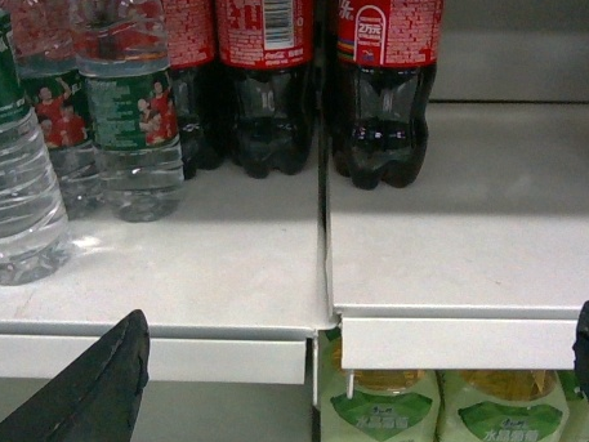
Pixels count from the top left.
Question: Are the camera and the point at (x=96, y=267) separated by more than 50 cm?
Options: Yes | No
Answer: No

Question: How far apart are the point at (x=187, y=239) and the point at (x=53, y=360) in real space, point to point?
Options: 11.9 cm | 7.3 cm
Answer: 11.9 cm

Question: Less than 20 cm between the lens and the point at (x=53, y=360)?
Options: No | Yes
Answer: No

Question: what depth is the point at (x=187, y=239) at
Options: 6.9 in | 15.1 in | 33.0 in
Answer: 15.1 in

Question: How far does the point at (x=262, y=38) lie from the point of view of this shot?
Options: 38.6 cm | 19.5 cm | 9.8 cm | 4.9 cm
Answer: 38.6 cm

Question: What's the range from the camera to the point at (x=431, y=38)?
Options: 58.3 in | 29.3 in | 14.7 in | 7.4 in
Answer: 14.7 in

